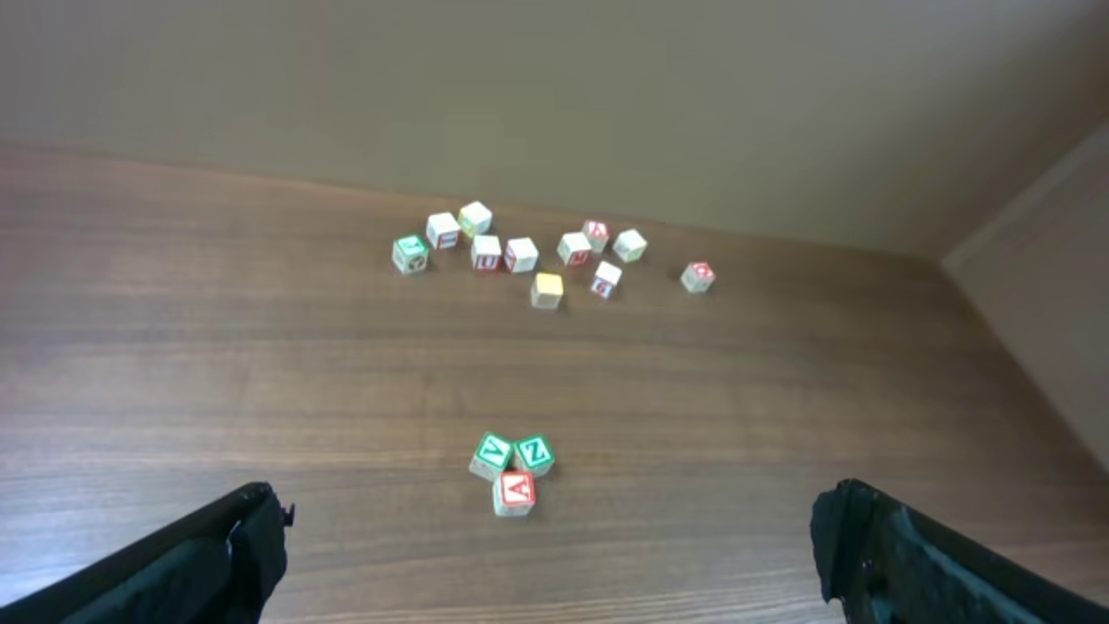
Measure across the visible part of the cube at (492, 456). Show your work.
Physical size ≈ 4.0 cm
Opposite edges: (482, 477), (501, 438)
Size in pixels = √((501 − 482)² + (477 − 438)²) = 43 px
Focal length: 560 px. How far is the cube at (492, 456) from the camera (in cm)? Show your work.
Distance = focal length × physical size / size in pixels = 560 × 4.0 / 43 = 52.1 cm
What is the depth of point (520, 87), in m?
0.656
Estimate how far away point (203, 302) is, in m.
0.563
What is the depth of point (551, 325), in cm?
67.4
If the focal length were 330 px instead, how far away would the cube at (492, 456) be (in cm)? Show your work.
Distance = focal length × physical size / size in pixels = 330 × 4.0 / 43 = 30.7 cm
